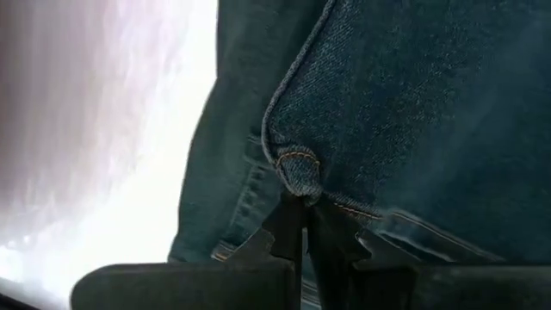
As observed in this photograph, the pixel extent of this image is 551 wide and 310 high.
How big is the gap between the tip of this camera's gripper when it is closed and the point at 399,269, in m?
0.071

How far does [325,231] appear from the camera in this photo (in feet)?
0.245

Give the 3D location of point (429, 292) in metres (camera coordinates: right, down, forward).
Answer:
(0.019, 0.017, 0.035)

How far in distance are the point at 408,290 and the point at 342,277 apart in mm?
28

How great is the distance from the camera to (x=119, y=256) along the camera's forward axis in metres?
0.260

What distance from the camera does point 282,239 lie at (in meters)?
0.067

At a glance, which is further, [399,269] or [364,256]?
[364,256]

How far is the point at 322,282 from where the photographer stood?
8.1 cm

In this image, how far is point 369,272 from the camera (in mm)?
49

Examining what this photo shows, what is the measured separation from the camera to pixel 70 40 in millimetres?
223

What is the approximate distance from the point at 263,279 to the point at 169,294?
0.013 meters

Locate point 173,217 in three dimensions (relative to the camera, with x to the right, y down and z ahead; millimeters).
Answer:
(-90, 51, 238)

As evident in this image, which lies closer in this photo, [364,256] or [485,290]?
[485,290]

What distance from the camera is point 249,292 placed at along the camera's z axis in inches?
1.40

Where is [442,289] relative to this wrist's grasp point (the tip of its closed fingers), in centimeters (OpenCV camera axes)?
(1.1, -0.2, -7.4)

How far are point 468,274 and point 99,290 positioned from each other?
4.7cm

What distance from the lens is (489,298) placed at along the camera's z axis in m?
0.036

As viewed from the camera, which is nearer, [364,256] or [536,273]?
[536,273]

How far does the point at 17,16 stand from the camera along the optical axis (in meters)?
0.225

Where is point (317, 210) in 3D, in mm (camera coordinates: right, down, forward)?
(12, 16, 87)

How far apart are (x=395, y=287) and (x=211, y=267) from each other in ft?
0.086
